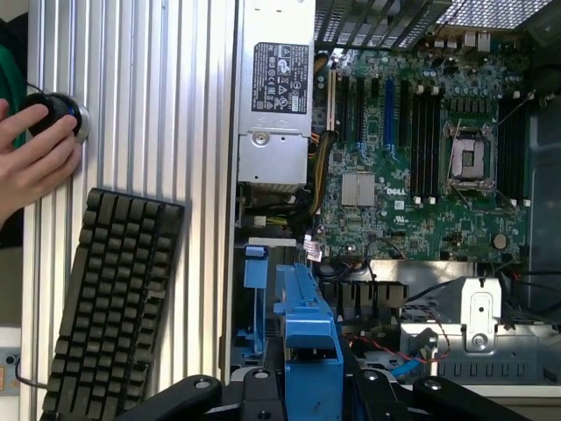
how far away is the surface at x=416, y=72 from the camera in this shot
Measure in centimetres.
Answer:
roughly 47.5 centimetres
What's the range from the camera to the surface at x=412, y=219 (centimetres)?
Answer:
roughly 47.6 centimetres
Report the depth value at the surface at x=22, y=18. Measure in centimetres.
Answer:
roughly 49.4 centimetres
What distance separates the surface at x=129, y=214 from the camera (centimetres)?
Answer:
roughly 44.6 centimetres
What distance is the surface at x=223, y=27 from the camera at (centimetres)?
Answer:
roughly 48.0 centimetres
